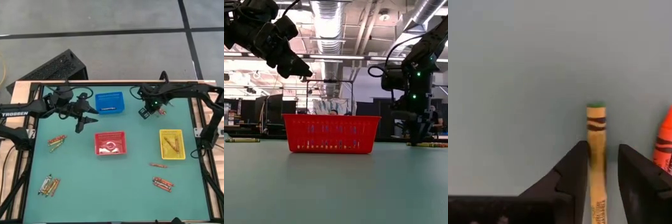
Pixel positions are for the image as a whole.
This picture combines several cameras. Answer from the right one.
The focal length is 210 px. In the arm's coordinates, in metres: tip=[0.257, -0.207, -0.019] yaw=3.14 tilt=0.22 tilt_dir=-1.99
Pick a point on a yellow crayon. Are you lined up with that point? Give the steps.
Yellow crayon: pixel (596, 132)
Spot straight below the gripper: (599, 153)
Error right in the image ≈ -0.004 m
Error up in the image ≈ 0.014 m
Image right, in the arm's axes = (cos(yaw), sin(yaw)) = (cos(3.14), sin(3.14)) = (-1.000, 0.002)
Image up, in the arm's axes = (-sin(yaw), cos(yaw)) = (-0.002, -1.000)
Move = error right * image right + error up * image up = -0.004 * (-1.000, 0.002) + 0.014 * (-0.002, -1.000) = (0.004, -0.014) m
Target = tip + move = (0.257, -0.207) + (0.004, -0.014) = (0.261, -0.221) m
Length of the move = sqrt(0.004^2 + (-0.014)^2) = 0.015 m
Lined up (within 0.02 m)? 0.015 < 0.02, so yes
